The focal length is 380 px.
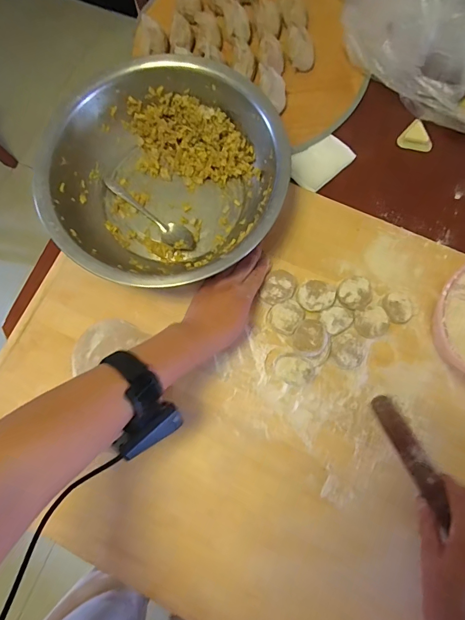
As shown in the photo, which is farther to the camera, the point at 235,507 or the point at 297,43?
the point at 297,43

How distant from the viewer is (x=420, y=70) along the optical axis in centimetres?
55.3

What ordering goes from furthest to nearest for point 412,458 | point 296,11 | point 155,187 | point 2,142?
point 2,142 → point 296,11 → point 155,187 → point 412,458

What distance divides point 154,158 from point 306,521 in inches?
20.73

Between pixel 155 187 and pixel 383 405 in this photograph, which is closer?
pixel 383 405

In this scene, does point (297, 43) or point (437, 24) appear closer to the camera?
point (437, 24)

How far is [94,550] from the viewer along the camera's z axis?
1.447 ft

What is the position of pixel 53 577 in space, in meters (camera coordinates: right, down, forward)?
(-0.302, 0.452, 0.639)

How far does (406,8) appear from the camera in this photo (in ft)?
1.71

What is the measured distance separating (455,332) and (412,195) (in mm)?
231

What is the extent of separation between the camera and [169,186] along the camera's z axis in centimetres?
55.0

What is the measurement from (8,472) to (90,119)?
449 millimetres

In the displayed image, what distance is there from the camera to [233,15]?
1.985ft

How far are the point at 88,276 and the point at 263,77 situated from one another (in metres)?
0.41

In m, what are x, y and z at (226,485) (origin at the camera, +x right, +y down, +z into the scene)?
(-0.007, 0.213, 0.457)

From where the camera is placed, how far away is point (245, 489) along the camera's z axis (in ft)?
1.50

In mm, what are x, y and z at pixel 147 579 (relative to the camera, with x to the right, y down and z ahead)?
(-97, 310, 435)

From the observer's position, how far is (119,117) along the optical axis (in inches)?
21.10

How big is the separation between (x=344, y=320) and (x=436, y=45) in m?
0.41

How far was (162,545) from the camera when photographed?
0.44 metres

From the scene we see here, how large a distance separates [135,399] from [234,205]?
31.5cm

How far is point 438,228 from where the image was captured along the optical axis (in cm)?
56.1

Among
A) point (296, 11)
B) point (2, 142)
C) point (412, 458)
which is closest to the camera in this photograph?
point (412, 458)
